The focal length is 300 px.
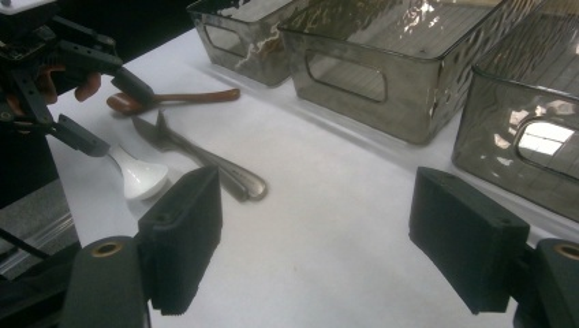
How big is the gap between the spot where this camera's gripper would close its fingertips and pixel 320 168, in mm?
133

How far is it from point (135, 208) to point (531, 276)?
0.877 ft

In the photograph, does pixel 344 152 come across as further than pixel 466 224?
Yes

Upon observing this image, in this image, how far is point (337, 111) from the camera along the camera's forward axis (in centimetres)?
28.3

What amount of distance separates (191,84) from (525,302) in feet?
1.332

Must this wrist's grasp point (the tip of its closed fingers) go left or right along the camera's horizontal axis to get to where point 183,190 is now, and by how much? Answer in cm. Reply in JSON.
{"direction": "left", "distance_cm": 3.7}

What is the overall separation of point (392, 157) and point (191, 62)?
0.345m

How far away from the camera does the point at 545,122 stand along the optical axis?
0.146 meters

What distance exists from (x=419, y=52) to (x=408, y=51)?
1.3 centimetres

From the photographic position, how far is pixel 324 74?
0.888ft

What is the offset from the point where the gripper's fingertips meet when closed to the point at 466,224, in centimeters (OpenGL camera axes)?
(3.5, -0.9, 3.9)

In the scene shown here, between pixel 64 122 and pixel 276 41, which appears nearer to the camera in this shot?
pixel 64 122

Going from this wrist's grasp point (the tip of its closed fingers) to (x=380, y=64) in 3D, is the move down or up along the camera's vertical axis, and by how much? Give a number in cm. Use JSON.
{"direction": "up", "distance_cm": 7.6}

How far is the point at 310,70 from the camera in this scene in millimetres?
275

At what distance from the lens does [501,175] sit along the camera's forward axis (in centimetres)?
18.5

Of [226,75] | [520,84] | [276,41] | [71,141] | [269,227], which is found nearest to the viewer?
[520,84]

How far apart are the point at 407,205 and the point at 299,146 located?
0.348 ft

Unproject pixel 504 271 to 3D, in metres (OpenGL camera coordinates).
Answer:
(0.049, -0.024, -0.067)

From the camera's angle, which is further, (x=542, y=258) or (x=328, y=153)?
(x=328, y=153)

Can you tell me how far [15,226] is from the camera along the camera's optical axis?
1255mm

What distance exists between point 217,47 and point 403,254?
1.079 feet

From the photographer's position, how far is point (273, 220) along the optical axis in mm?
220

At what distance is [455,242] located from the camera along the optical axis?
0.254 ft

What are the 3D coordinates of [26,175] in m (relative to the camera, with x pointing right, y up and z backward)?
(-1.060, -0.046, -1.190)

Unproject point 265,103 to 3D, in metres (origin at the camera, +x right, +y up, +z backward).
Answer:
(-0.026, 0.067, -0.328)

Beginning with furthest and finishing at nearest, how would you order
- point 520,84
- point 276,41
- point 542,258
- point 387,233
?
1. point 276,41
2. point 387,233
3. point 520,84
4. point 542,258

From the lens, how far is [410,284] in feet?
0.553
